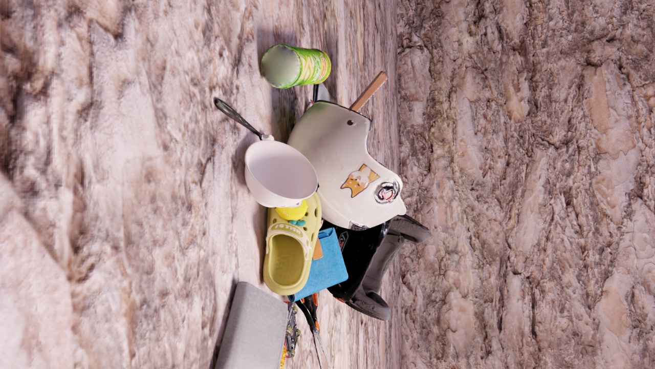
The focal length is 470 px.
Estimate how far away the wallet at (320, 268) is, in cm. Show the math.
Endpoints: (329, 227), (295, 301)
Actual span ≈ 14.6 cm
Span in the image = √((329 - 295)² + (301 - 227)²) = 81 px
Depth = focal length × actual span / span in the image = 470 × 14.6 / 81 = 84.7 cm
